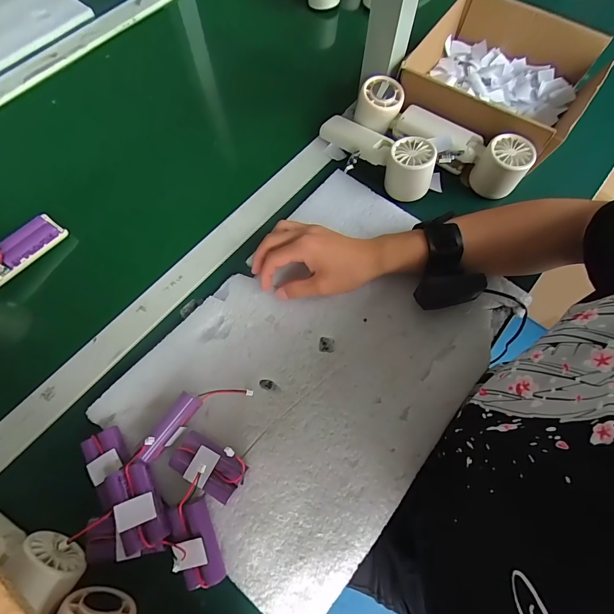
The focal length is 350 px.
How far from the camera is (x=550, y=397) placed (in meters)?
0.267

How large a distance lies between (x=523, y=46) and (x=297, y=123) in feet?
1.524

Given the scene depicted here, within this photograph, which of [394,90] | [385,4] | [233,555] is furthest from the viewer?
[385,4]

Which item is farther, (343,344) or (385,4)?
(385,4)

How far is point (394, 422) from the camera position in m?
0.342

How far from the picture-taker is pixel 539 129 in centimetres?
40.0

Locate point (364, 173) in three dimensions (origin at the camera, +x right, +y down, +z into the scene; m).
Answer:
(0.074, -0.170, 0.443)

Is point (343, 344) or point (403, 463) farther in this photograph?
point (343, 344)

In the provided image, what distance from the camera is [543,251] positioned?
36.3 centimetres

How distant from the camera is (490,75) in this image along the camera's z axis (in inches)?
19.73

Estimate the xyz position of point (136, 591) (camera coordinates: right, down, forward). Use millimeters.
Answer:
(-145, 243, 297)

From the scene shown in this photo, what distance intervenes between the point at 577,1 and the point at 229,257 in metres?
0.903

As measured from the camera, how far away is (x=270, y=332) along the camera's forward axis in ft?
1.240

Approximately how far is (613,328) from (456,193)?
257 millimetres

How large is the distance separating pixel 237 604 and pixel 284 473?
10.9 centimetres

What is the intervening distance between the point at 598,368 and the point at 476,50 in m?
0.512

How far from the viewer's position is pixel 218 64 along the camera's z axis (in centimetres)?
72.4

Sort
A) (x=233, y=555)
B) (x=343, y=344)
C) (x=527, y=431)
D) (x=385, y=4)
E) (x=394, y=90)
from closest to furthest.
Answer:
1. (x=527, y=431)
2. (x=233, y=555)
3. (x=343, y=344)
4. (x=394, y=90)
5. (x=385, y=4)

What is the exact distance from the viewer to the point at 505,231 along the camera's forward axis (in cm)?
36.1

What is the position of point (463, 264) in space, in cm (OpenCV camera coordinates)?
(16.7, -4.5, 37.2)

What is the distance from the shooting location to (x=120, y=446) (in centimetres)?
32.2

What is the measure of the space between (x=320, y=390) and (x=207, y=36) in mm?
717
